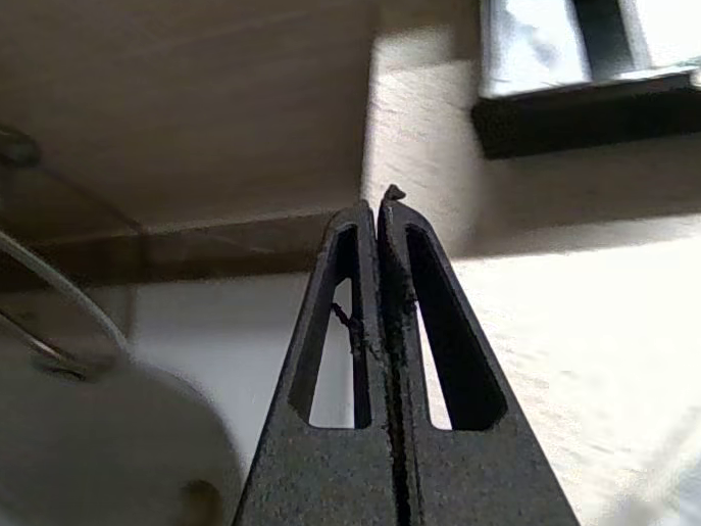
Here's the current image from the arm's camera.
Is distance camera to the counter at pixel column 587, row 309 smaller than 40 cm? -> yes
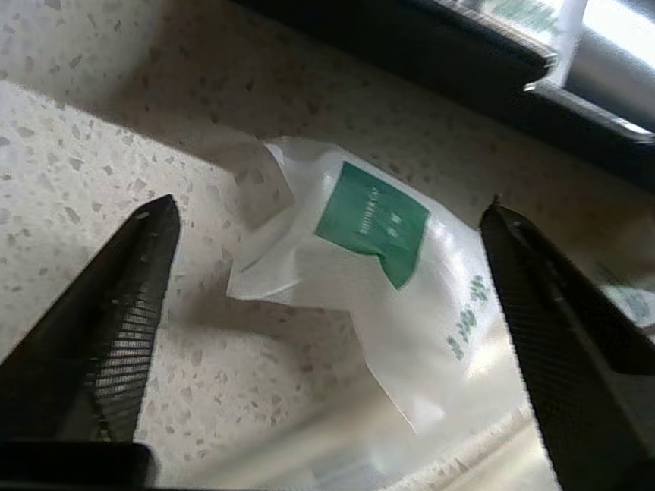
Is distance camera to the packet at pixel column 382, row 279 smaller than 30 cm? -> yes
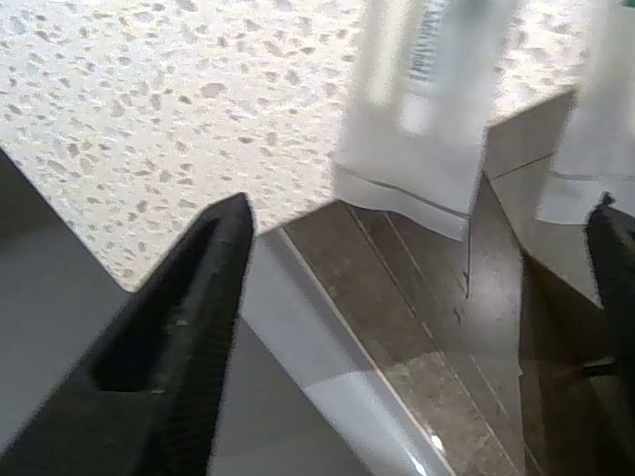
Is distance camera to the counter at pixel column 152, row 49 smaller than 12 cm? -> no
